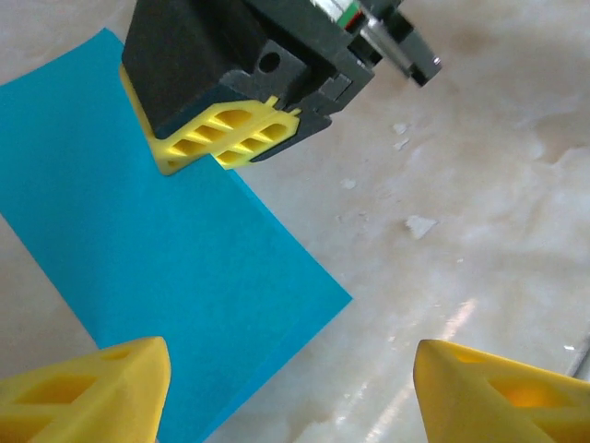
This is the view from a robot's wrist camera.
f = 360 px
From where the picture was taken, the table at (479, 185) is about 20 centimeters away.
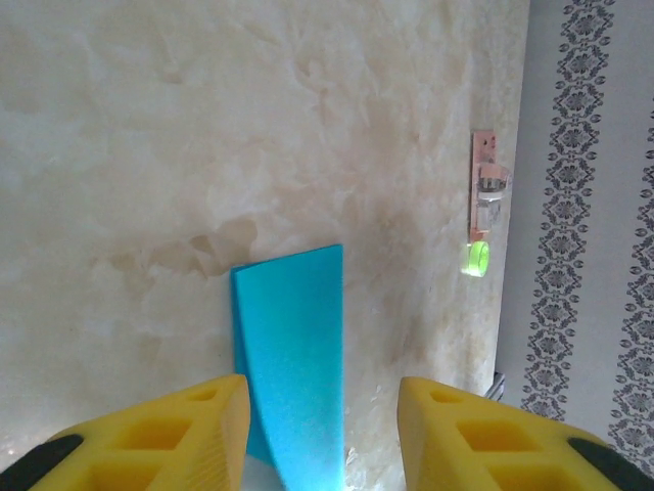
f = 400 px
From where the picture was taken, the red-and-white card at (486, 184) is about 49 centimeters away.
